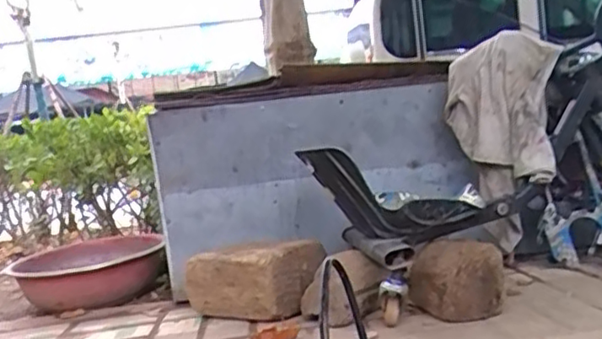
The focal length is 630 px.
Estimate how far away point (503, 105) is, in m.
1.304
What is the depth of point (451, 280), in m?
1.047
